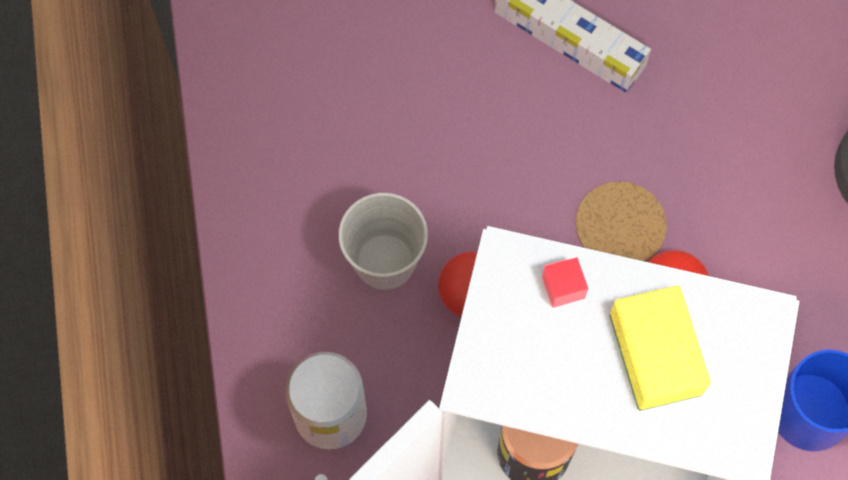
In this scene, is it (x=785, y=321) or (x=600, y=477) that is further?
(x=600, y=477)

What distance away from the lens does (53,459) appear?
7.593 feet

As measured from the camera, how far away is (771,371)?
1.215m

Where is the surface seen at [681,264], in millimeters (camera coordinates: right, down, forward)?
(261, 25, 1500)

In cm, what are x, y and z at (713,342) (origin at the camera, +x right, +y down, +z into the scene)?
(23.9, 8.5, 122.3)

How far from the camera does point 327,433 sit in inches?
56.24

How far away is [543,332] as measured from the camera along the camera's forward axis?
1.226 metres

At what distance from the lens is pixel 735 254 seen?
61.97 inches

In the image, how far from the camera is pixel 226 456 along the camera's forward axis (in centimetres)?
150.0

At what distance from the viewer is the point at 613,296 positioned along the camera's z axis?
1.237 meters

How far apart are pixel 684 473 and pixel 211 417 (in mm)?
890

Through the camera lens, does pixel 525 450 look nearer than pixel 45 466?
Yes

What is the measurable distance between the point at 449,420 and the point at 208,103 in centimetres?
50.7

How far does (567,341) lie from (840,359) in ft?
1.232

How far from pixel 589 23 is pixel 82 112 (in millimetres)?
557

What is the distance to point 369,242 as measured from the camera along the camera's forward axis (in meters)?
1.574

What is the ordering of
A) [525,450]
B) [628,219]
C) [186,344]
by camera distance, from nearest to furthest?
[525,450] < [628,219] < [186,344]
